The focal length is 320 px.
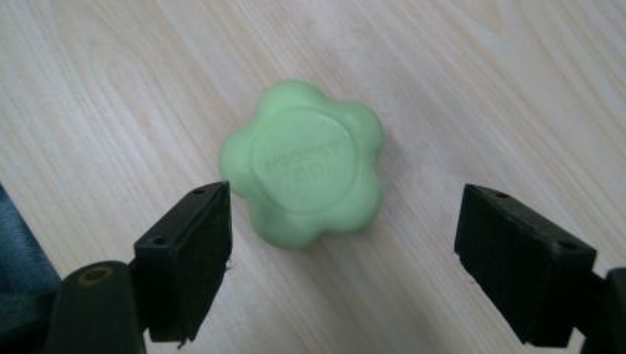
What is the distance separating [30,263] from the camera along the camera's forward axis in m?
0.216

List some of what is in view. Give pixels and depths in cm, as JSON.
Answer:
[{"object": "green flower-shaped soap", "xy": [304, 162], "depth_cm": 11.5}]

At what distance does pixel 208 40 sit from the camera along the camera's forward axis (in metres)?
0.154

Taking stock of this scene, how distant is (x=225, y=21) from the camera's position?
0.508 ft

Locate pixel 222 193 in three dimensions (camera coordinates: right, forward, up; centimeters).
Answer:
(-2.5, 9.0, -0.5)

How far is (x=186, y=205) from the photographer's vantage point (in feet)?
0.265

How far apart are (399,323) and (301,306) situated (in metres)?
0.045

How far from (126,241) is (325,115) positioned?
0.353 ft

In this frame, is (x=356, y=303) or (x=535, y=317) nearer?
(x=535, y=317)

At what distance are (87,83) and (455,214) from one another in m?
0.185

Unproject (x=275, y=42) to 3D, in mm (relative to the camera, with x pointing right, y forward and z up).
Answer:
(-18, 154, 66)

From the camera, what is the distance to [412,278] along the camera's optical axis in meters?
0.147

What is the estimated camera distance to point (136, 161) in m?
0.149

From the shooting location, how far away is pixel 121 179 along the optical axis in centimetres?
14.8

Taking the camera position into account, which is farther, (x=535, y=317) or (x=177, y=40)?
(x=177, y=40)

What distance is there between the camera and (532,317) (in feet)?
0.225

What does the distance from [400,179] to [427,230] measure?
0.088 feet
